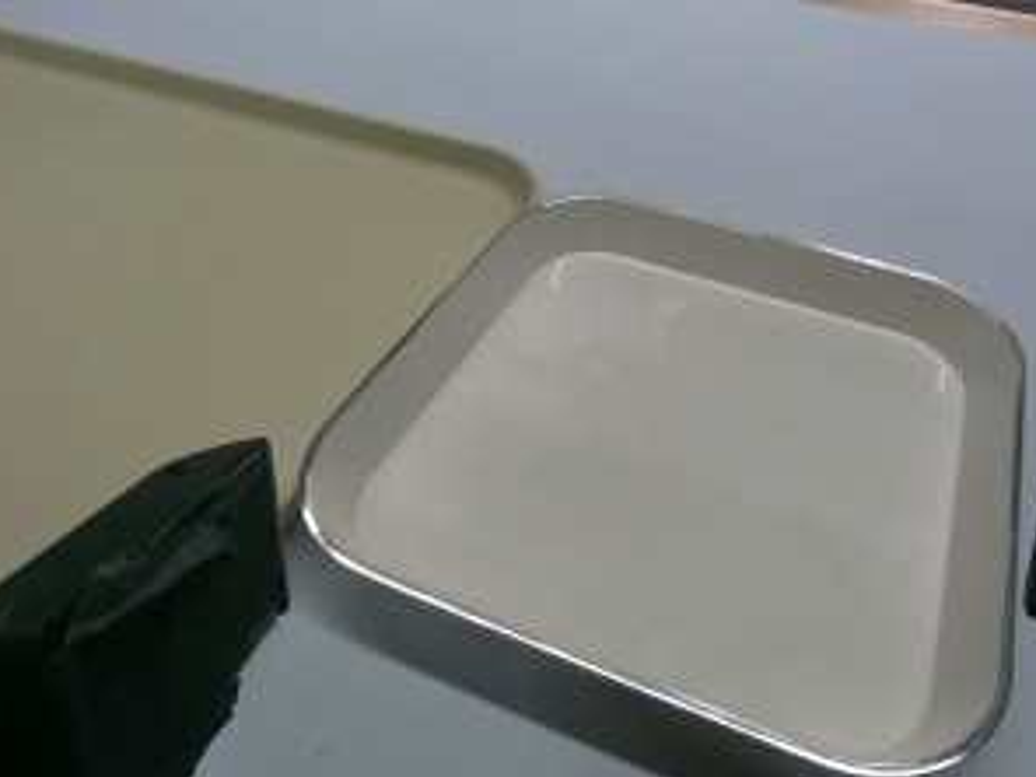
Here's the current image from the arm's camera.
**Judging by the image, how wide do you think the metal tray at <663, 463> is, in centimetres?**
Approx. 16.1 cm.

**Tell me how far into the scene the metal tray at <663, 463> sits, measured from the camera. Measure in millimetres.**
Approx. 197 mm.

